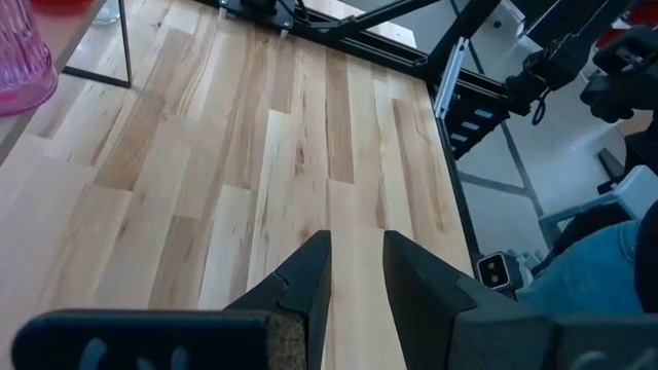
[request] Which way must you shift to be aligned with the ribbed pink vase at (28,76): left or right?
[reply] left
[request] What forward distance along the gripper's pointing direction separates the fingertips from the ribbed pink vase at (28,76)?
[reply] 11.3 cm
